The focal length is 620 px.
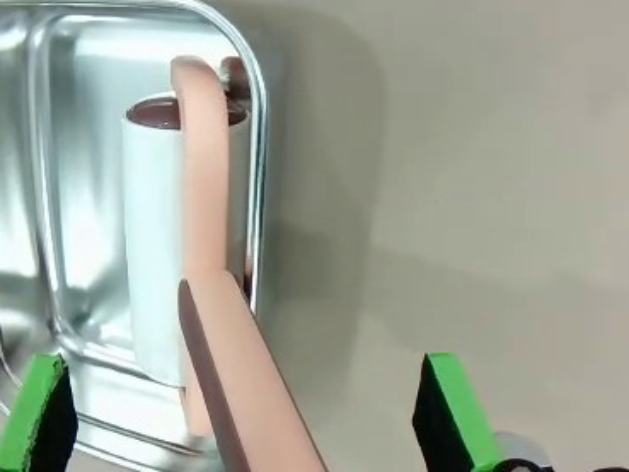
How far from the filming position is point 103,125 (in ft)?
0.79

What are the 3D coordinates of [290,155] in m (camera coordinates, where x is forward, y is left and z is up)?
(0.228, 0.009, 0.030)

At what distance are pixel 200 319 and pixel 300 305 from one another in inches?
3.72

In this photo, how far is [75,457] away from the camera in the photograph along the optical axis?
332mm

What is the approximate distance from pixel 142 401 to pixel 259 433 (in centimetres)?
16.0

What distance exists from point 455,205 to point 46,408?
0.514 ft

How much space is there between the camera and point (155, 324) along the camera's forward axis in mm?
216

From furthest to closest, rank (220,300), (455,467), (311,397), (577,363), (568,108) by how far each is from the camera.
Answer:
(311,397) → (577,363) → (568,108) → (220,300) → (455,467)

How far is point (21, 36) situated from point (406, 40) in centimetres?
14.8

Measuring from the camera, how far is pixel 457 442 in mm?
111

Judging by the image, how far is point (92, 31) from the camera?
0.22 metres

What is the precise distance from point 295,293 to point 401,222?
54 mm

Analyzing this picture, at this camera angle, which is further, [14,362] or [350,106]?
[14,362]

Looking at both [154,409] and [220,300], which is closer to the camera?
[220,300]

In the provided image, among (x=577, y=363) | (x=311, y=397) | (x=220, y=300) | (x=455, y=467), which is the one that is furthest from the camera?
(x=311, y=397)

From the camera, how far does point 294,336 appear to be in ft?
0.85

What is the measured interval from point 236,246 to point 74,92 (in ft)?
0.35

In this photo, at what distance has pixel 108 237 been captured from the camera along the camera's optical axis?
26.2cm

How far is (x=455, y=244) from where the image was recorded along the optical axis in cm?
22.6

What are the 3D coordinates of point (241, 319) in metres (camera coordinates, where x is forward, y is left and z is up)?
(0.162, 0.019, -0.022)

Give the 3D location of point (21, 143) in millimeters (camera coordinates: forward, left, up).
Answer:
(236, 122, 38)

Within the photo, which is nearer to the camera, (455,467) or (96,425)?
(455,467)

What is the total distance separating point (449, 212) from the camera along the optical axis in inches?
8.74
